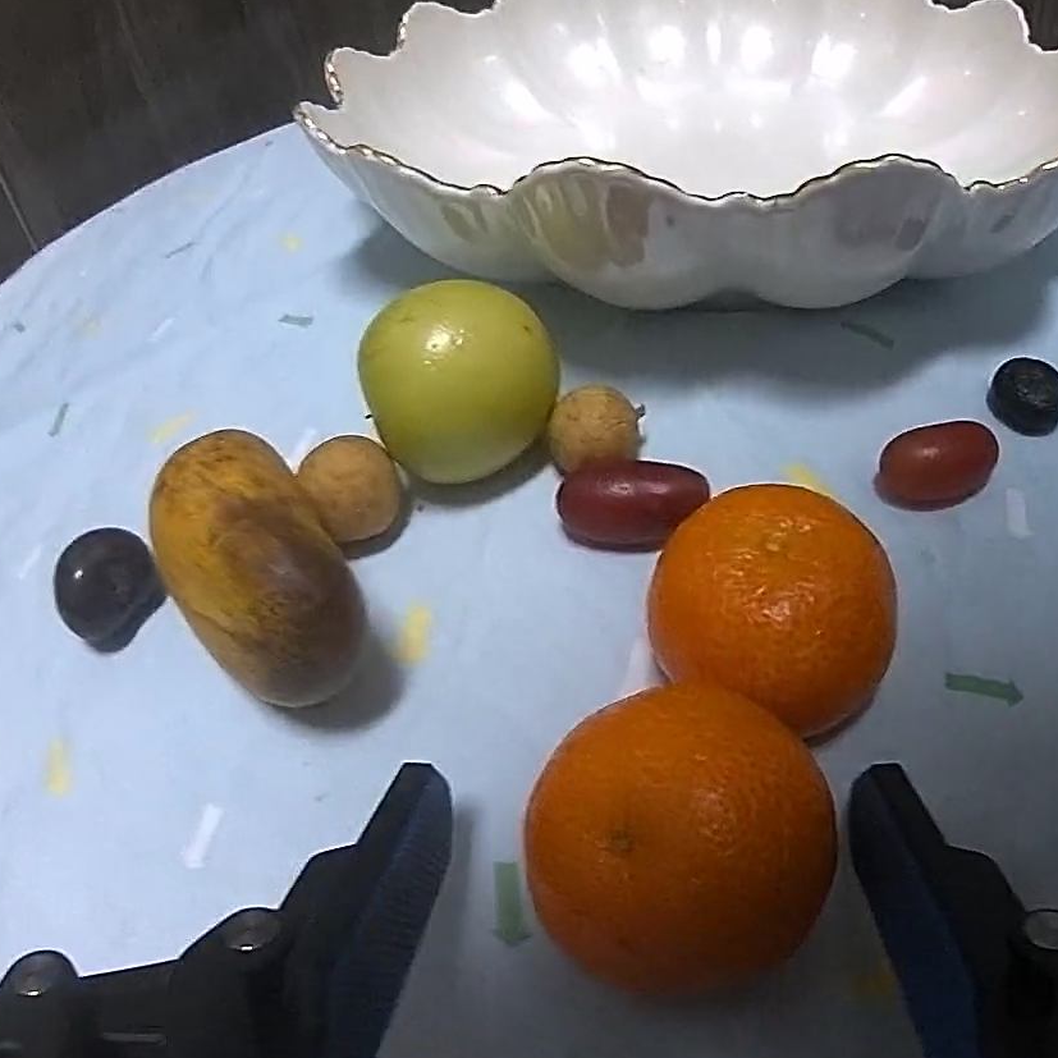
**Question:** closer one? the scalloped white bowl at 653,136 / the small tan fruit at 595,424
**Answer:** It looks like the small tan fruit is nearer.

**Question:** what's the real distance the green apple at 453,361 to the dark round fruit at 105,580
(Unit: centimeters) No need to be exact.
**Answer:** I get 10 cm.

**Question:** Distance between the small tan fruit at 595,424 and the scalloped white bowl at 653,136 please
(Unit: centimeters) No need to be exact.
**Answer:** ~20 cm

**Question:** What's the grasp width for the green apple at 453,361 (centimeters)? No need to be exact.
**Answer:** About 4 cm across.

